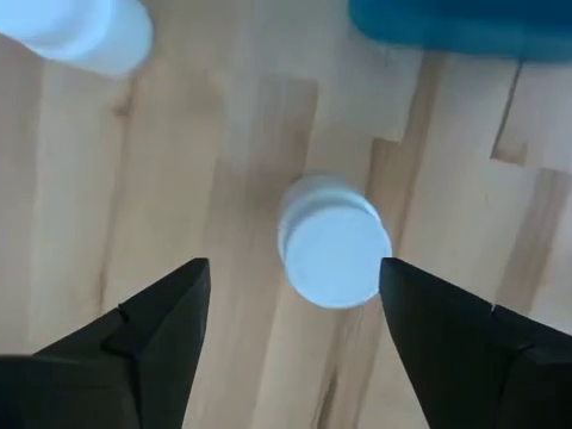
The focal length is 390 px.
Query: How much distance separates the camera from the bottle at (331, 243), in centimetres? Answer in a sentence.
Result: In this image, the depth of the bottle at (331, 243) is roughly 13 cm.
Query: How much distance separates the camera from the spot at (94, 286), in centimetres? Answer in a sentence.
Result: In this image, the depth of the spot at (94, 286) is roughly 20 cm.
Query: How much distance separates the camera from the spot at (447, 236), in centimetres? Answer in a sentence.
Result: In this image, the depth of the spot at (447, 236) is roughly 20 cm.
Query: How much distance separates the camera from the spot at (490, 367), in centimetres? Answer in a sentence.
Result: In this image, the depth of the spot at (490, 367) is roughly 6 cm.
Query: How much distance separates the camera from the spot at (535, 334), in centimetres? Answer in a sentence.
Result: In this image, the depth of the spot at (535, 334) is roughly 6 cm.
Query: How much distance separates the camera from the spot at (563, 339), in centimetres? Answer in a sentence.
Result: In this image, the depth of the spot at (563, 339) is roughly 6 cm.
